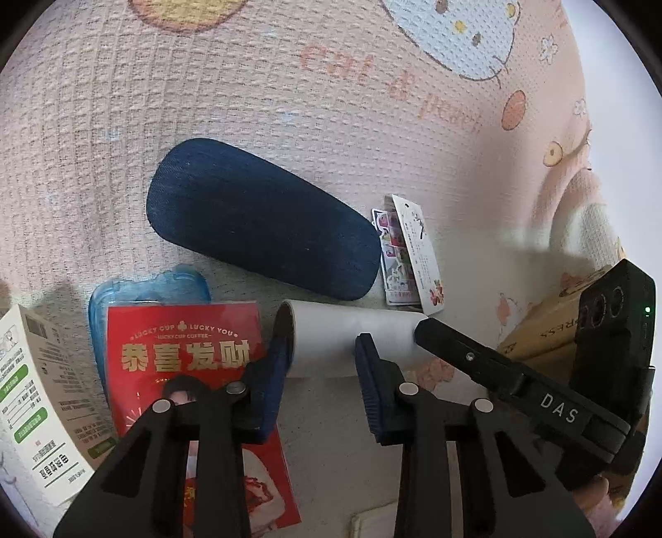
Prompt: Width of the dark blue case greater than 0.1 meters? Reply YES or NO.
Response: NO.

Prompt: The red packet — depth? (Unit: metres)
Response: 0.106

